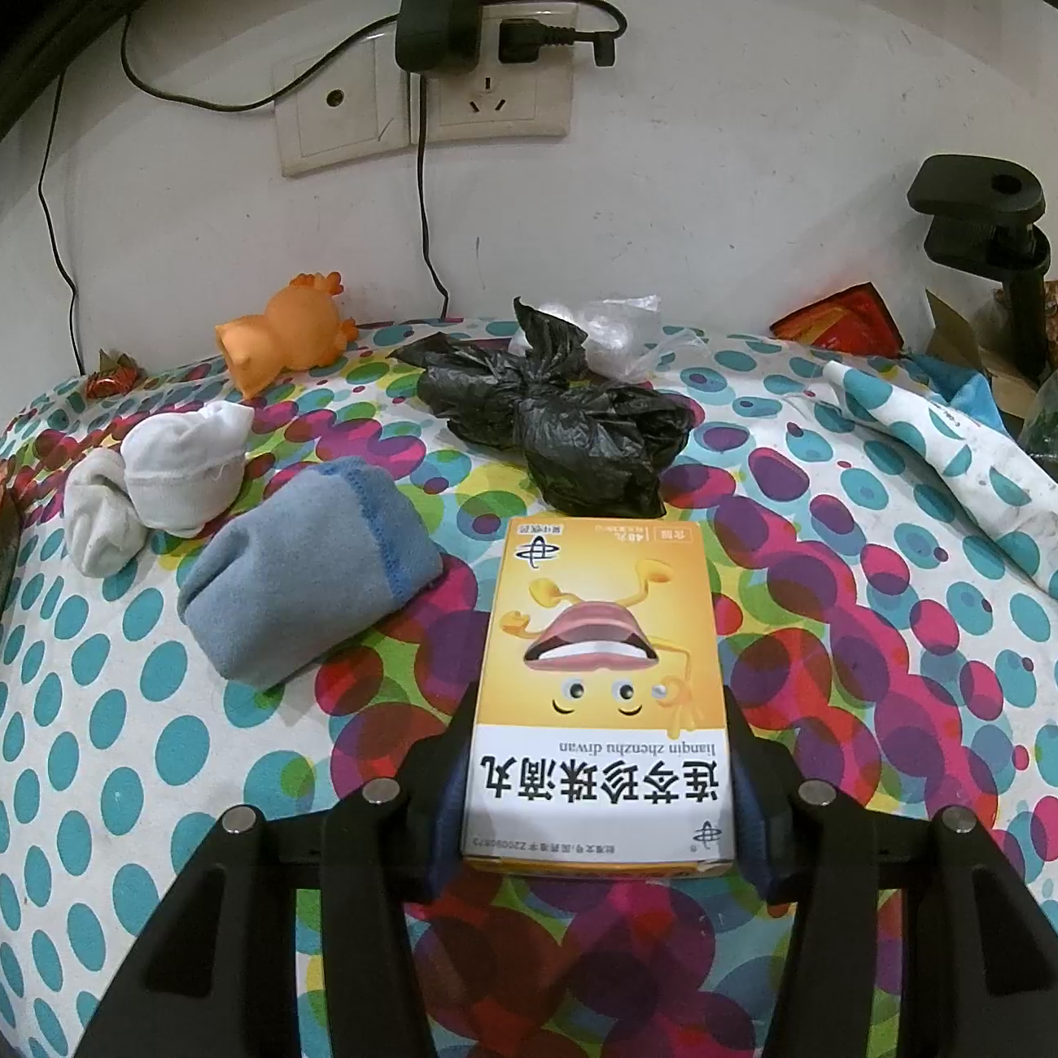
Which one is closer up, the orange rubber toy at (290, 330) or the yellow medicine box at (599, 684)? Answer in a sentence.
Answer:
Comparing how far the orange rubber toy at (290, 330) and the yellow medicine box at (599, 684) are from the camera, the nearer is the yellow medicine box.
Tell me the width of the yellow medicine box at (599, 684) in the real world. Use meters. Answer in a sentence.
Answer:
A gripper closing on the yellow medicine box at (599, 684) needs an opening of about 0.050 m.
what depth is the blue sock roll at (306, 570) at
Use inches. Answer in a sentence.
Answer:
The camera is separated from the blue sock roll at (306, 570) by 4.3 in.
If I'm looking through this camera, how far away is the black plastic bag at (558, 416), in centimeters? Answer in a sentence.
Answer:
Seen from the camera, the black plastic bag at (558, 416) lies at a depth of 15.4 cm.
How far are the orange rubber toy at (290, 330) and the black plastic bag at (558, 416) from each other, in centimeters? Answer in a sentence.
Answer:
Going straight from the orange rubber toy at (290, 330) to the black plastic bag at (558, 416) covers 17.9 cm.
